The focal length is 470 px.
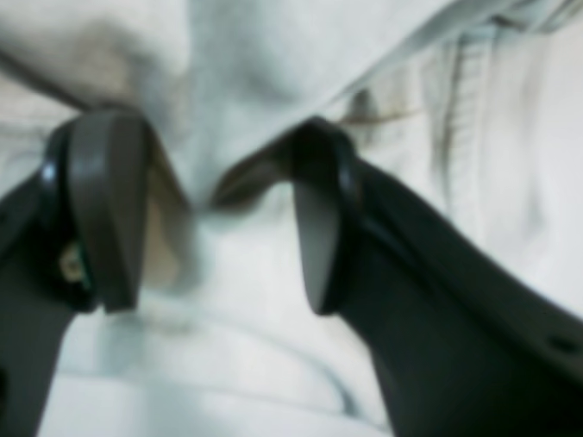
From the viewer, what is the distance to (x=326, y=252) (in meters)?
0.094

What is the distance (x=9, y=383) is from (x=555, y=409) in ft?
0.248

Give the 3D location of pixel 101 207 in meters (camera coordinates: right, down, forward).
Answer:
(-0.033, -0.002, 0.079)

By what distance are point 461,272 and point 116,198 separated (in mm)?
57

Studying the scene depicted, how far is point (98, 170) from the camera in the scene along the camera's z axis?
0.253 feet

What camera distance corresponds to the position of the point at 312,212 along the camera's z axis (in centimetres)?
10.0

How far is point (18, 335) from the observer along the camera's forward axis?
0.073 metres

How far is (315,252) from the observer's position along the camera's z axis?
3.94 inches

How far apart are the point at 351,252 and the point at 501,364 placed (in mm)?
33

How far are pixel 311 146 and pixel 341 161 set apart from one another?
0.042 feet

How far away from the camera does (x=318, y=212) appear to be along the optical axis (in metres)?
0.097

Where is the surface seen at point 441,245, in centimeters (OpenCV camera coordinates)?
(2.3, 0.4, 7.8)

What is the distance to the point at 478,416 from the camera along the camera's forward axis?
6.9cm

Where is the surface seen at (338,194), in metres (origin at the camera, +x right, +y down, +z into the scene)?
(0.008, -0.004, 0.087)

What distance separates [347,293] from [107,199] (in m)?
0.050

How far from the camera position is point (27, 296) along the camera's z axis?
75mm

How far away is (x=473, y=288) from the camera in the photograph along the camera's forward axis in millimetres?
69
